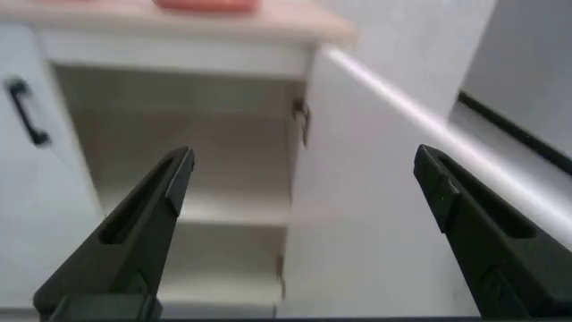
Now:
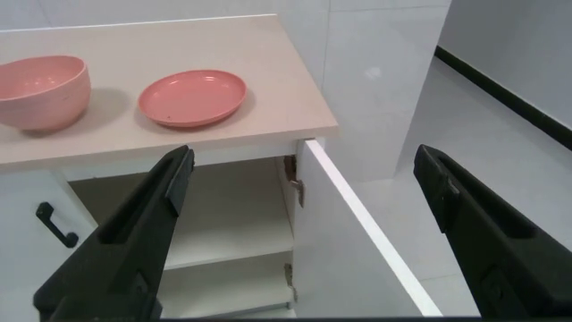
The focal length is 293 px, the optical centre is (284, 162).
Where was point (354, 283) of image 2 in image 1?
[360, 194]
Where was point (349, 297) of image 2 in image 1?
[352, 223]
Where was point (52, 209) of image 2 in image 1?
[25, 89]
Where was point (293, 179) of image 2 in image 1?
[299, 110]
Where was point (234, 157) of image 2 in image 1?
[237, 61]
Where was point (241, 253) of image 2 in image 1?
[228, 215]
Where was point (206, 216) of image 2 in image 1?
[199, 176]
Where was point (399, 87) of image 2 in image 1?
[423, 100]
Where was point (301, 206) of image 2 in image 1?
[305, 147]
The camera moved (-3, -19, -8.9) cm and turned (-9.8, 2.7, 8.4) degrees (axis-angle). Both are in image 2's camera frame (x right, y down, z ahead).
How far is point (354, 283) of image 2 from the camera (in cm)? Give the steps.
In image 1: (360, 194)
Lens distortion: small
Without the rotation = (360, 194) rotated by (9.8, -2.7, -8.4) degrees = (346, 134)
Disparity in y = 134 - 283 = -149 px
Pixels from centre = 134 - 162 = -28 px
Depth = (focal length * move down - pixels from centre * move ahead) / disparity = (293 * (-19) - (-28) * (-8.9)) / (-149) = (-5567 - 249.2) / (-149) = -5816.2 / (-149) = 39.0 cm
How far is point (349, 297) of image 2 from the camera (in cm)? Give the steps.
In image 1: (352, 223)
Lens distortion: small
Without the rotation = (352, 223) rotated by (9.8, -2.7, -8.4) degrees = (341, 163)
Disparity in y = 163 - 297 = -134 px
Pixels from centre = 163 - 162 = 1 px
Depth = (focal length * move down - pixels from centre * move ahead) / disparity = (293 * (-19) - 1 * (-8.9)) / (-134) = (-5567 - (-8.9)) / (-134) = -5558.1 / (-134) = 41.5 cm
